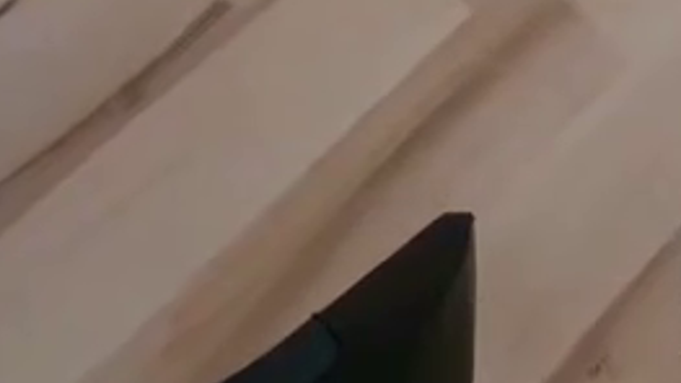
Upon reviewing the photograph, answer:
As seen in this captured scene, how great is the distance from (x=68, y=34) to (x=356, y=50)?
8.0 cm

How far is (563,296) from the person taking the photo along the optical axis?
0.248m

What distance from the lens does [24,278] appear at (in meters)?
0.250

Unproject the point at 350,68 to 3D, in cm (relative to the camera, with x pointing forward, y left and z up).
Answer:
(25.2, -0.4, 3.7)

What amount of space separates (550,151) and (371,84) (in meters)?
0.058

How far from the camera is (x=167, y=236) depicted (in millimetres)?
250

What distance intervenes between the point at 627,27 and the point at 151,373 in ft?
0.565

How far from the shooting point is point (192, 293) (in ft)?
0.818

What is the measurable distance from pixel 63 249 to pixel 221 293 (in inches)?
1.71

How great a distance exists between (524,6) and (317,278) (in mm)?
103

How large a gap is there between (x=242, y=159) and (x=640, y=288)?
0.409 ft

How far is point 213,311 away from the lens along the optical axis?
0.817 feet

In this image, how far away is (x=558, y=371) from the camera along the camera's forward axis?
0.809 feet

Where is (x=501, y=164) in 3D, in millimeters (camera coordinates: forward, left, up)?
(250, -49, 8)

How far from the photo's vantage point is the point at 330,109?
25.1 centimetres

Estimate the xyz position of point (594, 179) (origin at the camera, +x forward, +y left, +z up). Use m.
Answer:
(0.249, -0.078, 0.003)

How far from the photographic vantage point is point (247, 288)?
0.818 ft

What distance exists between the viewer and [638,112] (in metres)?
0.250
